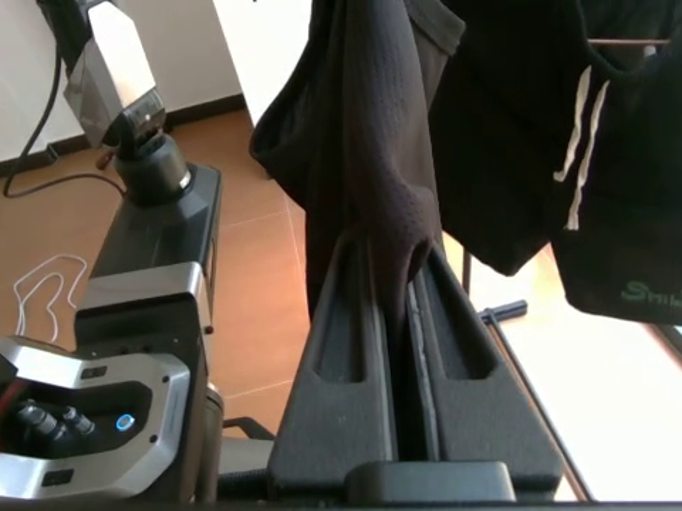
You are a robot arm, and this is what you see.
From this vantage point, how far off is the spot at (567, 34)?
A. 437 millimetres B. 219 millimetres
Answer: A.
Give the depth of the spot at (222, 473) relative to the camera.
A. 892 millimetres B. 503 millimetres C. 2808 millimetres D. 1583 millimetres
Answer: A.
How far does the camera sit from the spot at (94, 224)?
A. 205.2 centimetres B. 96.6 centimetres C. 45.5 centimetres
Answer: A.
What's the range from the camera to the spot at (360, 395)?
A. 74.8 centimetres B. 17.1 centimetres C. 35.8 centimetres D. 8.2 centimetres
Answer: D.
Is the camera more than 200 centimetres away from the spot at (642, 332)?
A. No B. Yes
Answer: A.
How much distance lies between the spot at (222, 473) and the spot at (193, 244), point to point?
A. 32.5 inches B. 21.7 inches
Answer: B.
